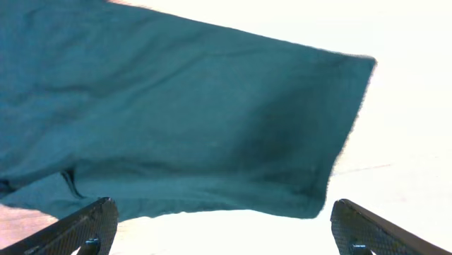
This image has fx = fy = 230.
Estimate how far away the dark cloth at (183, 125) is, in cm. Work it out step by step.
True size ≈ 28.9 cm
Endpoints: (179, 211), (188, 20)
Size in the image = √((188 - 179)² + (211 - 20)²) = 191 px
Distance = focal length × true size / size in the image = 230 × 28.9 / 191 = 34.8 cm
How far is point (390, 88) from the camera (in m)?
0.28
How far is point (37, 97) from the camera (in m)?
0.39
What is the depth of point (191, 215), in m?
0.36
